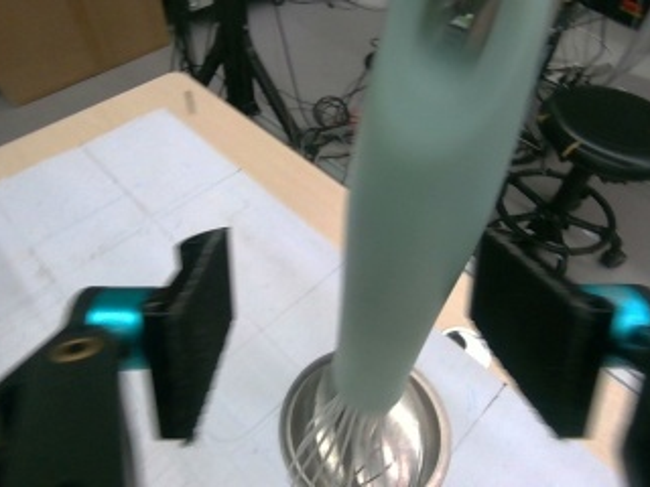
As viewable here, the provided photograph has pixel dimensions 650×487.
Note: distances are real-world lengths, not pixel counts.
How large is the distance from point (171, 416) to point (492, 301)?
70 millimetres

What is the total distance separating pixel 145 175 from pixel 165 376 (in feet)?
1.81

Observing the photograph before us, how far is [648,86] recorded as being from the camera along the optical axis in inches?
78.80

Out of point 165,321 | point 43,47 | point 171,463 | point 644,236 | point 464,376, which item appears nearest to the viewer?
point 165,321

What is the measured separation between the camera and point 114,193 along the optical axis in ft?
1.80

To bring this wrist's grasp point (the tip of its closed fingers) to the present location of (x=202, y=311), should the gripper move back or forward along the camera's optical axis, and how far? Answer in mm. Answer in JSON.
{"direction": "back", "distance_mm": 30}

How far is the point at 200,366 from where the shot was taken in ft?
0.27

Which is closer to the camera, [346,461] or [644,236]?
[346,461]

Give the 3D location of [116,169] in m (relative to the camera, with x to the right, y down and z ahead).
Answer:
(-0.279, -0.099, 0.577)

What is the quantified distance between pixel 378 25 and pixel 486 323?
246.5 centimetres

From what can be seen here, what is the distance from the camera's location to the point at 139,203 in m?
0.54

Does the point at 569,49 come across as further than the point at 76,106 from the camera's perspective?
Yes

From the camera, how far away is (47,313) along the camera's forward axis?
0.44m

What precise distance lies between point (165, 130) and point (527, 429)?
57.6 centimetres

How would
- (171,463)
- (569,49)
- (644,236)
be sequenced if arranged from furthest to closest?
(569,49) > (644,236) > (171,463)

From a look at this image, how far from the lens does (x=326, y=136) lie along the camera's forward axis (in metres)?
1.65

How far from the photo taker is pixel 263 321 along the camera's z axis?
0.45 m

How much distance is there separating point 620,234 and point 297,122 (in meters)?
1.19

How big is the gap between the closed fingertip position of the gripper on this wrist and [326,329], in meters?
0.34

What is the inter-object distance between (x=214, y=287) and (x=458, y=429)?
36.9 cm

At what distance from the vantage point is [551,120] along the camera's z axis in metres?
1.05

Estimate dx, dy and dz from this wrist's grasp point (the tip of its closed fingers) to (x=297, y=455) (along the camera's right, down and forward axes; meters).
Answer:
(-0.027, 0.172, 0.257)

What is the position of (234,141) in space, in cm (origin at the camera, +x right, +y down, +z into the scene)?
(-13.5, -15.2, 65.0)

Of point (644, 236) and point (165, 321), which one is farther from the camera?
point (644, 236)

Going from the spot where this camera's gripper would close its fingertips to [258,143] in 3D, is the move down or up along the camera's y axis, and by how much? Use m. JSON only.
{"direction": "up", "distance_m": 0.155}

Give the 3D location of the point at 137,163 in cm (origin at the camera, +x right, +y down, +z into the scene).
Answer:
(-25.5, -10.9, 58.6)

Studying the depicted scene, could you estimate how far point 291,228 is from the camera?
529mm
